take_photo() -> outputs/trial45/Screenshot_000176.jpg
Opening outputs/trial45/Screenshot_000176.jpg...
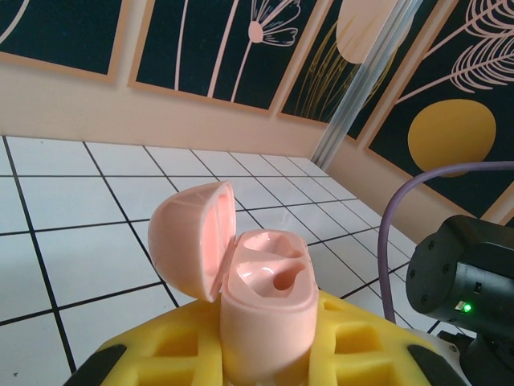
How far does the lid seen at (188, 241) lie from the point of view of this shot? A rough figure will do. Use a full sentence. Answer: In camera coordinates, the lid seen at (188, 241) has a depth of 7 cm.
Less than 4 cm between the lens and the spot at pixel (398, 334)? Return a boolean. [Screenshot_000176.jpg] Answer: false
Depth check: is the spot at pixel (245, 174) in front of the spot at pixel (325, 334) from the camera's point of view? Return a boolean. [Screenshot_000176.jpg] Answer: false
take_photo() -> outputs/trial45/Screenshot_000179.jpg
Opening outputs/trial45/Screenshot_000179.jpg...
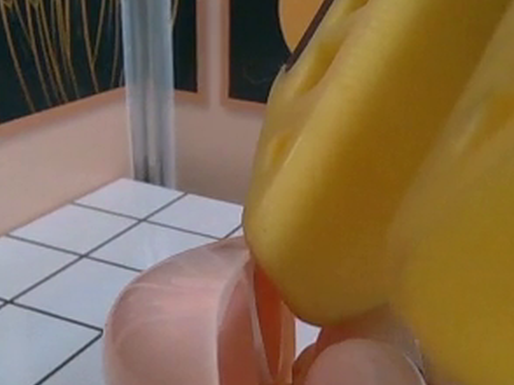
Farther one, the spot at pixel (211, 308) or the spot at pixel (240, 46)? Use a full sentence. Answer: For the spot at pixel (211, 308) versus the spot at pixel (240, 46), the deeper object is the spot at pixel (240, 46).
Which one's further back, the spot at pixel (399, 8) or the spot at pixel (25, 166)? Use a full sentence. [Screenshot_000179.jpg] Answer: In terms of distance to the camera, between the spot at pixel (399, 8) and the spot at pixel (25, 166) the larger belongs to the spot at pixel (25, 166).
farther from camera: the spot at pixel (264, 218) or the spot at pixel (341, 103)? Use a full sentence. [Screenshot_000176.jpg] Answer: Of the two, the spot at pixel (264, 218) and the spot at pixel (341, 103), the farther is the spot at pixel (341, 103).
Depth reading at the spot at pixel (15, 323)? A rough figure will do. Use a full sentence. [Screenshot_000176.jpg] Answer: The picture puts the spot at pixel (15, 323) at a depth of 24 cm.
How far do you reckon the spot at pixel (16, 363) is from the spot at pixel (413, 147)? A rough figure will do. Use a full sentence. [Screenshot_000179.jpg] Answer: The estimated distance from the spot at pixel (413, 147) to the spot at pixel (16, 363) is 51 cm.
